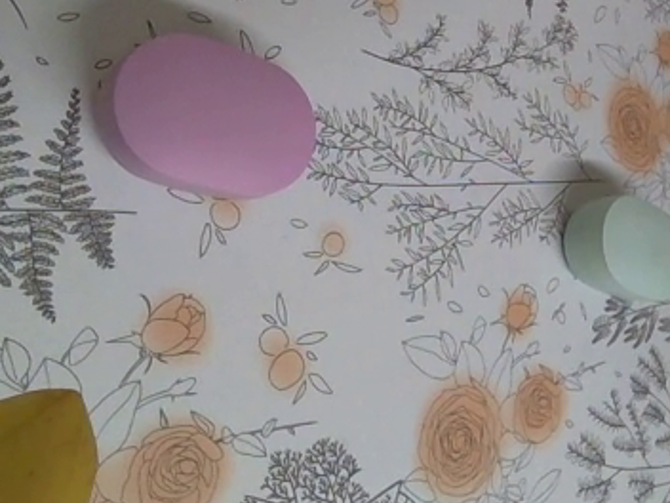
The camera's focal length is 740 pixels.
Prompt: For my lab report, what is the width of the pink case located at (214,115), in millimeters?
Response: Looks like 41 mm.

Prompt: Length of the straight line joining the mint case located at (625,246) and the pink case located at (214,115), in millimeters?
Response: Approximately 181 mm.

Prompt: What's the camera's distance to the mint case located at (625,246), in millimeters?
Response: It's 303 mm away.

